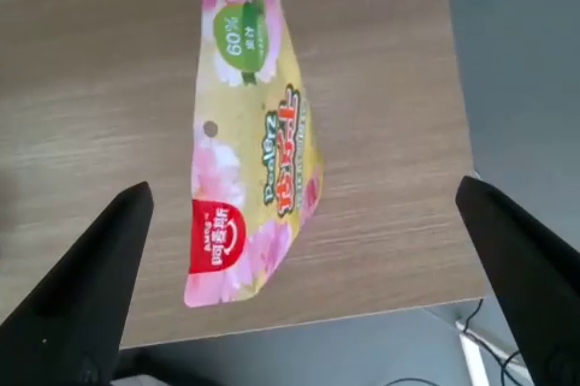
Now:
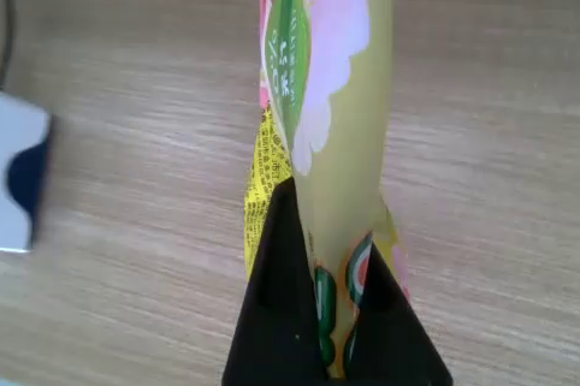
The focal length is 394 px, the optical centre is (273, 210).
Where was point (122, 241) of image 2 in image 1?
[62, 232]
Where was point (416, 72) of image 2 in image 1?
hidden
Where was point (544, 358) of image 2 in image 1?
[341, 200]
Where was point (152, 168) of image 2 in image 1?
[64, 175]
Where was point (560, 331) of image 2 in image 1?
[344, 182]
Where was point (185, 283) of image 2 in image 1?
hidden
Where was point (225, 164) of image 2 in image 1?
[115, 154]
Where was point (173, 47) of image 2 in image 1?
[47, 86]
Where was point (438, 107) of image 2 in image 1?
hidden
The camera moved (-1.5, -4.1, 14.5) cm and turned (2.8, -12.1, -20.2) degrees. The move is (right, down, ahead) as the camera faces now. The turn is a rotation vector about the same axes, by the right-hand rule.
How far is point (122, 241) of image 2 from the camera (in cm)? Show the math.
Match in image 1: (62, 232)
Lens distortion: small
Without the rotation = (62, 232) rotated by (-2.8, 12.1, 20.2) degrees = (160, 194)
Parallax in y = 194 - 241 = -47 px
Pixels from centre = 194 - 210 = -16 px
Depth = (focal length * move down - pixels from centre * move ahead) / parallax = (394 * (-4.1) - (-16) * 14.5) / (-47) = (-1615.4 - (-232)) / (-47) = -1383.4 / (-47) = 29.4 cm
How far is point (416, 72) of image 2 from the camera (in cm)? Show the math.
Match in image 1: hidden, so can't triangulate
Depth by eye: about 25.3 cm
